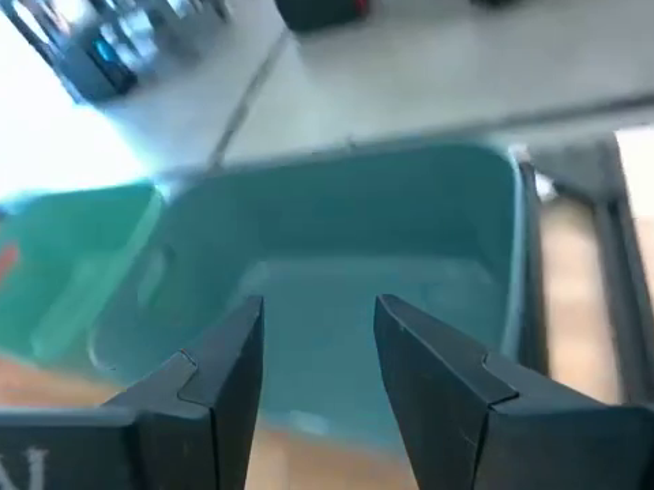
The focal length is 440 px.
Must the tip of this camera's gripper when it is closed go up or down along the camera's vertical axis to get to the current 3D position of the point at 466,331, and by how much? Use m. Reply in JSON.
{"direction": "down", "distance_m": 0.042}

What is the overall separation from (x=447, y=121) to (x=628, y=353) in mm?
1596

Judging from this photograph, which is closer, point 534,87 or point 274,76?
point 534,87

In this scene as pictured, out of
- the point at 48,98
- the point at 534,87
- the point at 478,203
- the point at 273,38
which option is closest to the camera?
the point at 478,203

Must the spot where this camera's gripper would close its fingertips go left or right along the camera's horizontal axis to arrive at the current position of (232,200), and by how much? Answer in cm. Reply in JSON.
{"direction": "left", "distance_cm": 8.5}

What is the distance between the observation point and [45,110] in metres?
4.152

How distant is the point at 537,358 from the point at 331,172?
184 millimetres

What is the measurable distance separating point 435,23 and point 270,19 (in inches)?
54.83

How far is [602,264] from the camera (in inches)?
12.52

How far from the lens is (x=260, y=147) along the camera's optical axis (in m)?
2.182

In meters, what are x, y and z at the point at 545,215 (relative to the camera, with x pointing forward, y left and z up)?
(0.361, -0.170, 0.023)

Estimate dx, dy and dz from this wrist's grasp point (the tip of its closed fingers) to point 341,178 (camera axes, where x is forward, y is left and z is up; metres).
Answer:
(0.225, -0.009, 0.068)

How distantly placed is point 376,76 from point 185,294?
1982mm

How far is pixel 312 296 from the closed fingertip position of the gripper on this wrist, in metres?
0.283

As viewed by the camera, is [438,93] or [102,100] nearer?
[438,93]

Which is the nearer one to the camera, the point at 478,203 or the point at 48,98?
the point at 478,203

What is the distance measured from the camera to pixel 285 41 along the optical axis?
2789 millimetres

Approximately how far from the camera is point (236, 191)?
1.243 ft

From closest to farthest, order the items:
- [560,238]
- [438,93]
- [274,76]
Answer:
[560,238], [438,93], [274,76]

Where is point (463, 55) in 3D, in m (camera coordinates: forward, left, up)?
(1.965, -0.587, 0.821)

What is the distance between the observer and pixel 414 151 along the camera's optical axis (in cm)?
29.4

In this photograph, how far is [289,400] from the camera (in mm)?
340

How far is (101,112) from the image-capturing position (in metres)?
3.450

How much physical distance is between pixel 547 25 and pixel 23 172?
3.745m

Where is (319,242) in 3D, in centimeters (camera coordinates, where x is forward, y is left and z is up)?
(40.1, 0.8, 0.2)

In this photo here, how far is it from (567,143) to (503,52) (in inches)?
68.58

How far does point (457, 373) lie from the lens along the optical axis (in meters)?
0.072
